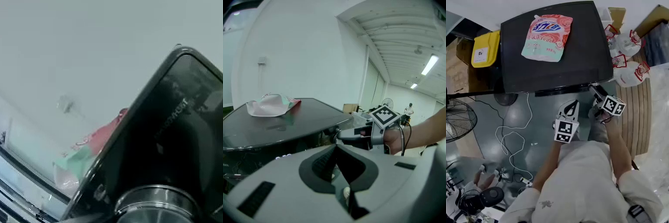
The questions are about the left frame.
(1) So how far away from us is the surface at (x=98, y=137) in this picture? I need it in inches. No need to be exact.
Solution: about 13 inches
(2) How far back from the lens is the surface at (x=206, y=97)? I need it in inches. No need to be exact.
Solution: about 3 inches
(3) the surface at (x=121, y=43) further than 16 inches from cam
Solution: yes
(4) What's the depth of the surface at (x=69, y=56) in this frame? I need it in inches. No need to be exact.
Solution: about 36 inches
(5) Tell me the distance from the camera to the surface at (x=172, y=21). I need it in inches. No need to be exact.
Solution: about 27 inches
